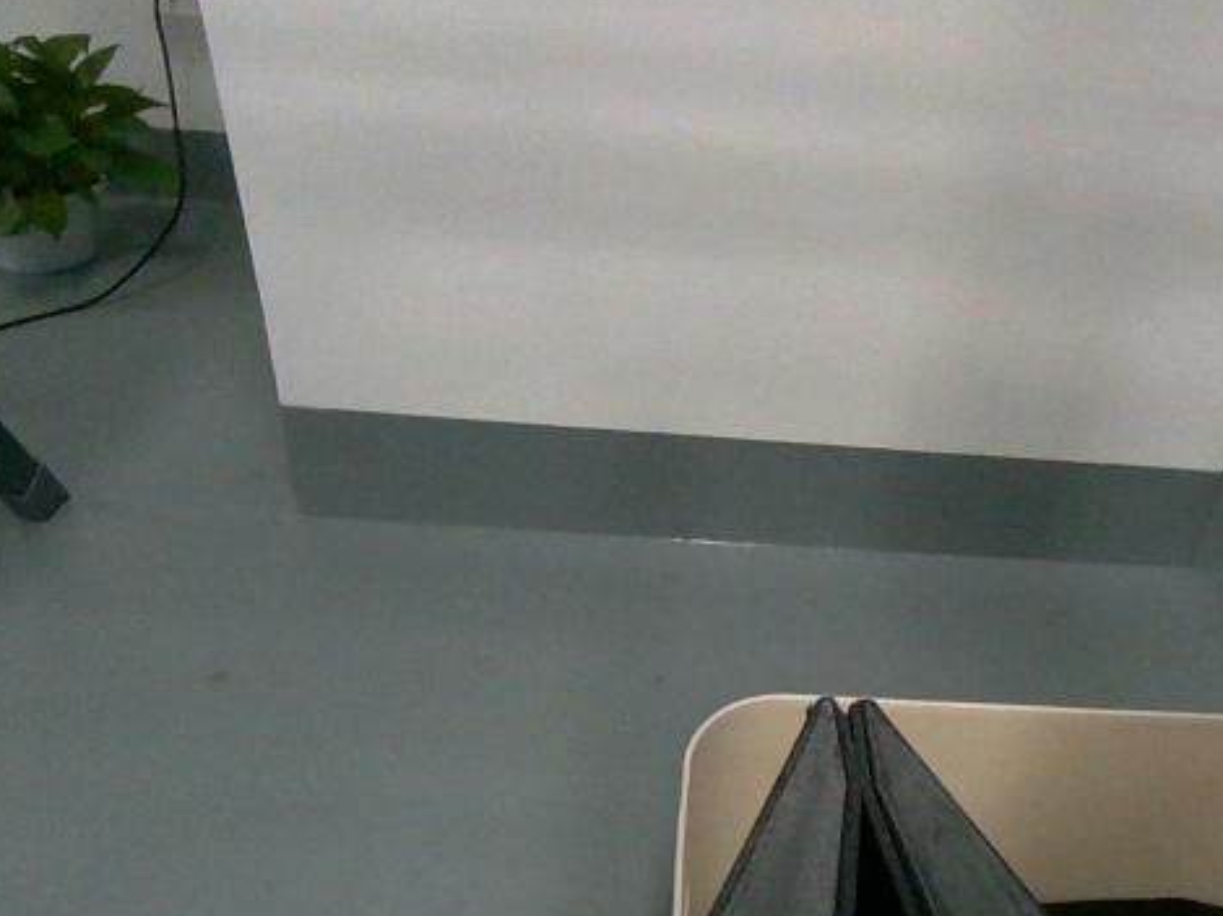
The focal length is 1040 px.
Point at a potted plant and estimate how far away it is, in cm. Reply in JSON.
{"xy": [14, 128], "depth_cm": 127.1}
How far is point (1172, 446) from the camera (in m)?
0.977
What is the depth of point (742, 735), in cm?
53.3
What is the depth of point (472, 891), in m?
0.687
